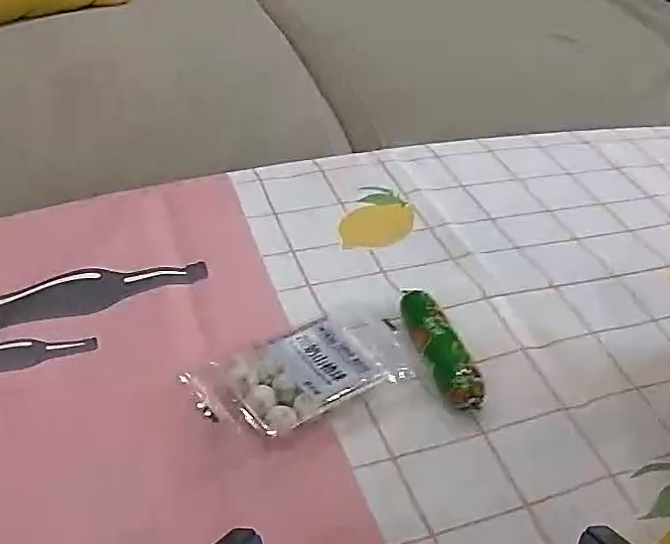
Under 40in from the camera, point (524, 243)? Yes.
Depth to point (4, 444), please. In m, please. 0.356m.
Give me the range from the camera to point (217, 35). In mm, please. 819mm.
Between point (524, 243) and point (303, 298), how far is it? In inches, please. 6.4in.
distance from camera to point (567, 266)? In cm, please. 48.2cm.
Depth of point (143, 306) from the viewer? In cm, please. 44.5cm.
